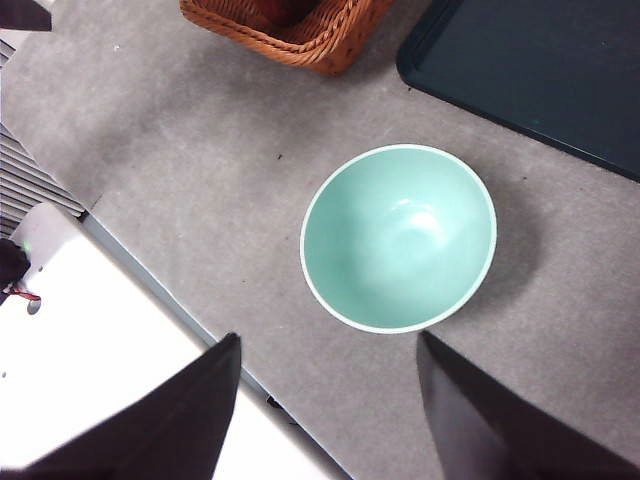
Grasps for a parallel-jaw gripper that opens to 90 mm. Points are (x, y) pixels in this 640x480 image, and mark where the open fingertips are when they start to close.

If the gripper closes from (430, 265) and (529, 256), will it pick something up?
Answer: Yes

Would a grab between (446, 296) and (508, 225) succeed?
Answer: No

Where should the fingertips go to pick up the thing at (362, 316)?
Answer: [[428, 223], [488, 177]]

